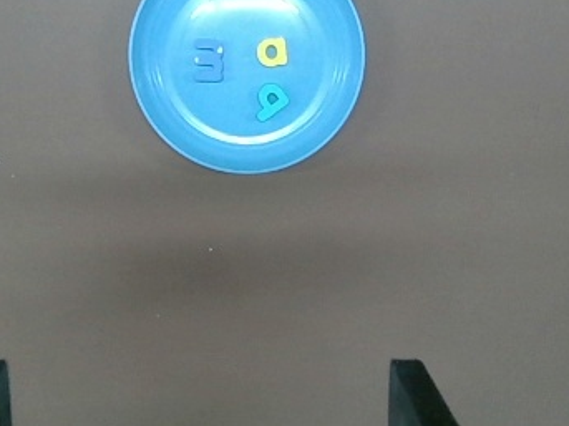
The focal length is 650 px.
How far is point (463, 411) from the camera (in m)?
0.619
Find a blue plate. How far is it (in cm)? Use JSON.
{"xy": [173, 100], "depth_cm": 55.9}
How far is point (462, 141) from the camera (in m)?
0.579
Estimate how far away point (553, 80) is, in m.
0.572
